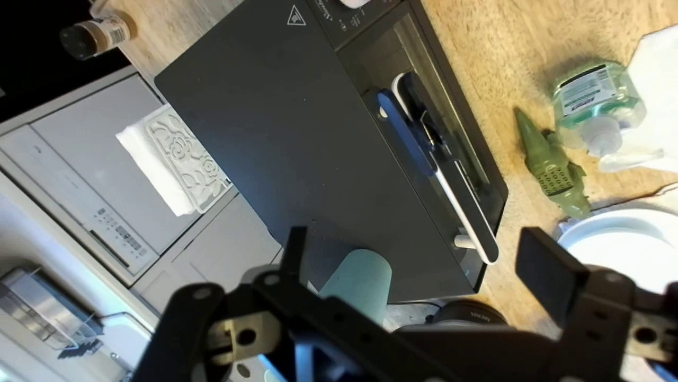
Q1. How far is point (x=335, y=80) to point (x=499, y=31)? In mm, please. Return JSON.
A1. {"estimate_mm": 227}

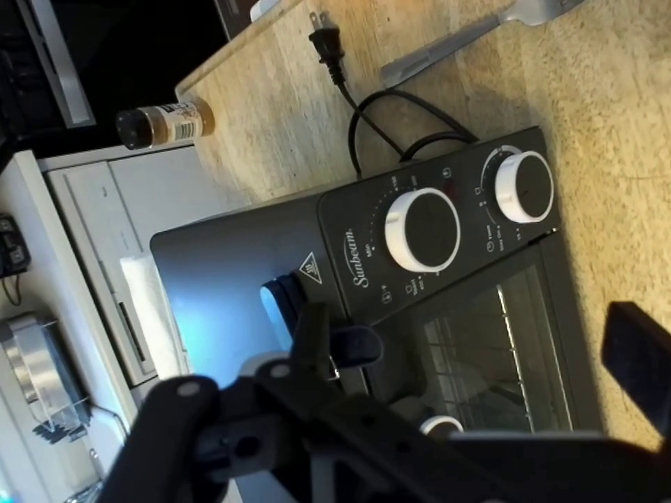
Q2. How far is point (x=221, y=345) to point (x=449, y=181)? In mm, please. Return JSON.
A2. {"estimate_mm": 185}

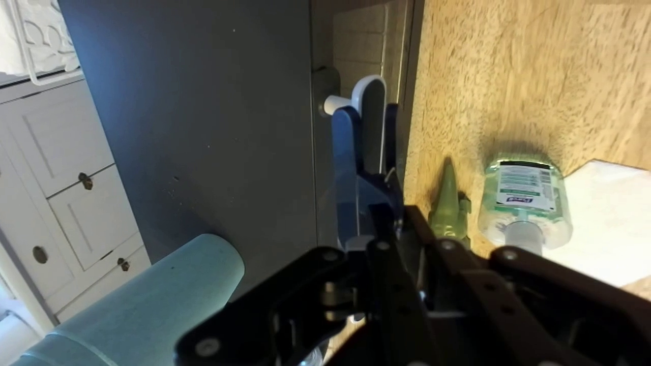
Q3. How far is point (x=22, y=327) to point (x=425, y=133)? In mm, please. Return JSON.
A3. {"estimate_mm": 1599}

